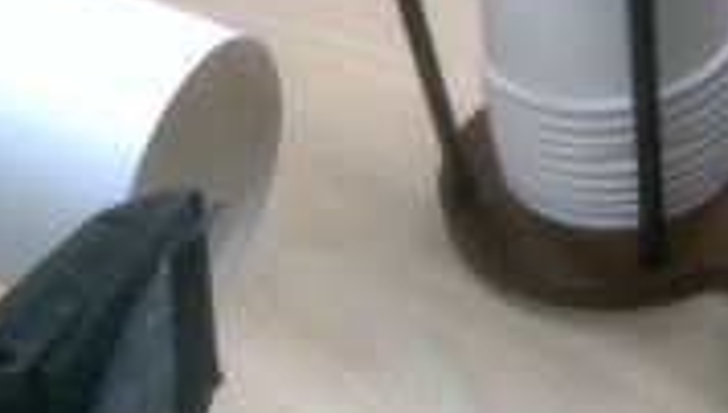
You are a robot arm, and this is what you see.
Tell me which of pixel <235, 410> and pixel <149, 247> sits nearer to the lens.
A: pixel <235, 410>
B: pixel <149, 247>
B
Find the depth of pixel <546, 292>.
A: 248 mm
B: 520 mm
A
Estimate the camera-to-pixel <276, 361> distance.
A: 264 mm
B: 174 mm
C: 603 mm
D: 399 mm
A
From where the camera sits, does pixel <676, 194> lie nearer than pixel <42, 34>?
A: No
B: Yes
A
